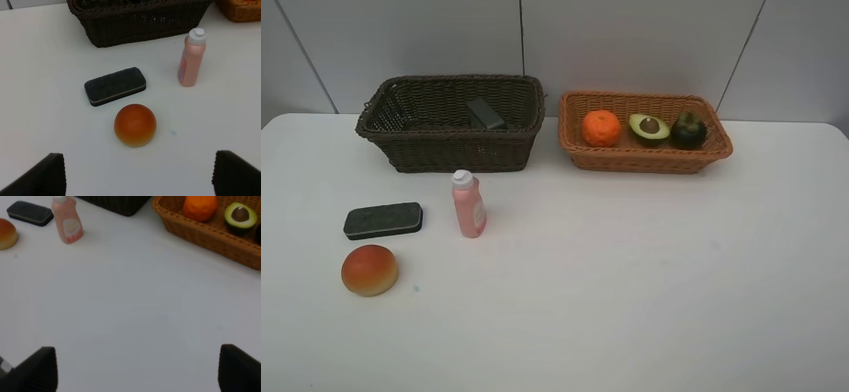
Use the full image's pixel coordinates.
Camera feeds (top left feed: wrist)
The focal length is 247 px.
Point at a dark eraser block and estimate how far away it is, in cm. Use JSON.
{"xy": [115, 86], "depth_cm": 45.8}
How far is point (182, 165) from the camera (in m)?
0.39
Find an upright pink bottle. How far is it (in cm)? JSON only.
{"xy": [191, 57], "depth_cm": 41.8}
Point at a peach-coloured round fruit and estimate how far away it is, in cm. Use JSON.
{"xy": [135, 124], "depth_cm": 37.7}
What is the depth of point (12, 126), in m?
0.42
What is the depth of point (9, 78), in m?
0.48
